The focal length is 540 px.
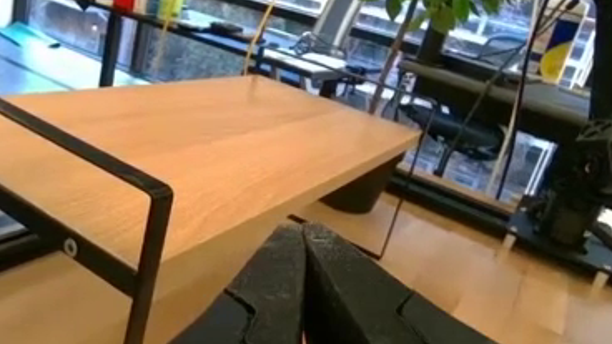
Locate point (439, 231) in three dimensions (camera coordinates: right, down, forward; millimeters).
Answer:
(173, 78, 740)

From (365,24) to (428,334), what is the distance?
117.33 inches

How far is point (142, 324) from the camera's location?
0.206m

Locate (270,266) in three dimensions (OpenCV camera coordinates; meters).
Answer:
(-0.006, 0.014, 0.083)

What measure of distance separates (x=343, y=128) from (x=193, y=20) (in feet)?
7.706

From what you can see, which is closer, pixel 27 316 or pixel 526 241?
pixel 27 316

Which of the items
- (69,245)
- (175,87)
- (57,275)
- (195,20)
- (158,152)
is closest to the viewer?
(69,245)

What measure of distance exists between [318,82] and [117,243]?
6.732 feet

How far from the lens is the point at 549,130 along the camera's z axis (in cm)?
109.0

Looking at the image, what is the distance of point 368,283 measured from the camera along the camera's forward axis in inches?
3.10

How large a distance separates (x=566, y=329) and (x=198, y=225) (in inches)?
18.60

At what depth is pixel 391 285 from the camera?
0.257ft

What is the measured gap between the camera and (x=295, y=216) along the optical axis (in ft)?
2.160

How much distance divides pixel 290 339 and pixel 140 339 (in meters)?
0.168

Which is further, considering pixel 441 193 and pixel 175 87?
pixel 441 193

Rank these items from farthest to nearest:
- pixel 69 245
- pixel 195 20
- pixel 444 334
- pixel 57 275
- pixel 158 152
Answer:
pixel 195 20, pixel 57 275, pixel 158 152, pixel 69 245, pixel 444 334

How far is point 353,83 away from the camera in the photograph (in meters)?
2.385

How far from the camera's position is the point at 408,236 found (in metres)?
0.699

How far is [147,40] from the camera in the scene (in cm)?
334.2

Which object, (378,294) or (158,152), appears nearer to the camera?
(378,294)

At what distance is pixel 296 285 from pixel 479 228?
2.471 feet

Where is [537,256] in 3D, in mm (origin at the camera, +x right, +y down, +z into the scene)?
(299, 110, 750)

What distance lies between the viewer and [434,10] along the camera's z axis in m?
0.600
